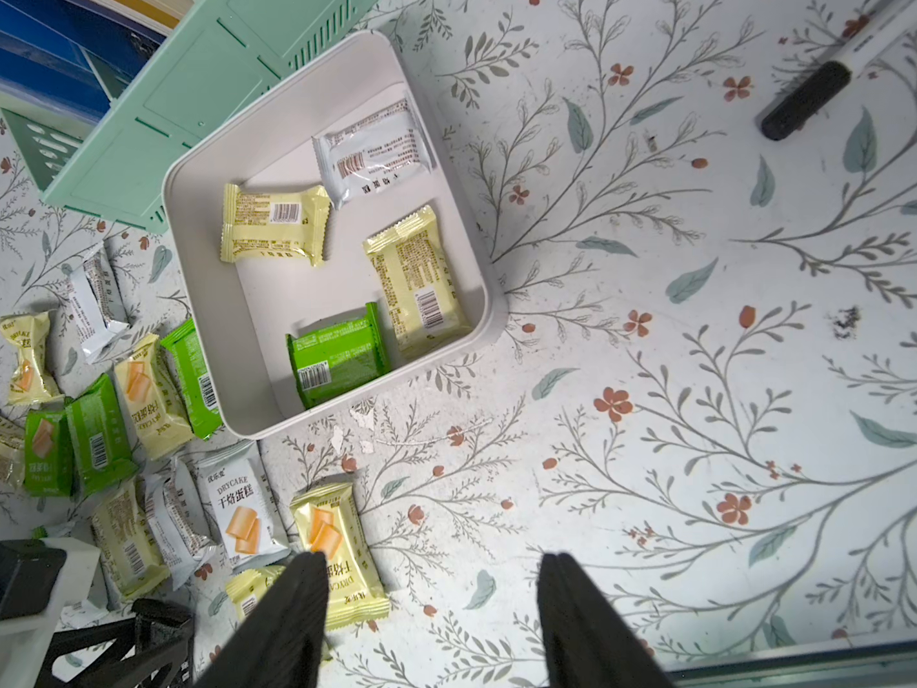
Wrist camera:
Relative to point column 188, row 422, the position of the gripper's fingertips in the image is lower.
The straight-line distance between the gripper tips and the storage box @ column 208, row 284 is 27.9 cm.
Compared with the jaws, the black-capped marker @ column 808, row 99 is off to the right.
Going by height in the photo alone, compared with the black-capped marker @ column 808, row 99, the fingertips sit lower.
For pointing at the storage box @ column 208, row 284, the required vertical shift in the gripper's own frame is down.
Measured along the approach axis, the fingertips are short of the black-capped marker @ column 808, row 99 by 18.7 cm.
